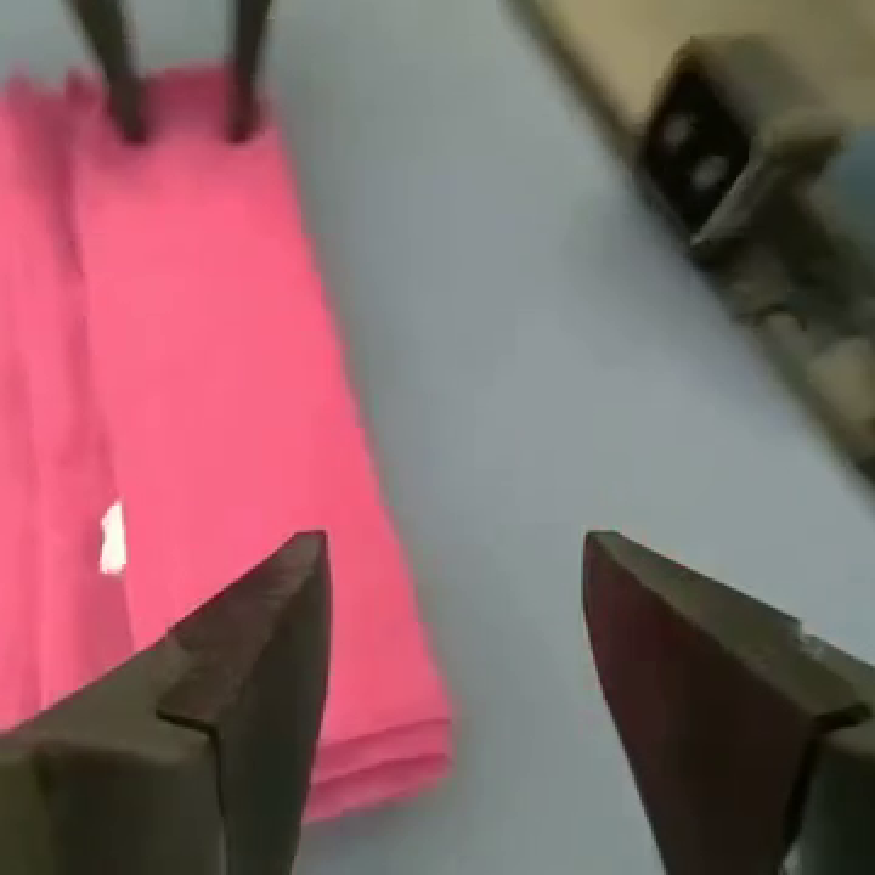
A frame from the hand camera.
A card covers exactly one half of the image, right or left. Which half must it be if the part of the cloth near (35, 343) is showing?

Right

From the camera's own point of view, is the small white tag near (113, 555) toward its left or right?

Left

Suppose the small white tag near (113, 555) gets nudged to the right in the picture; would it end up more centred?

Yes

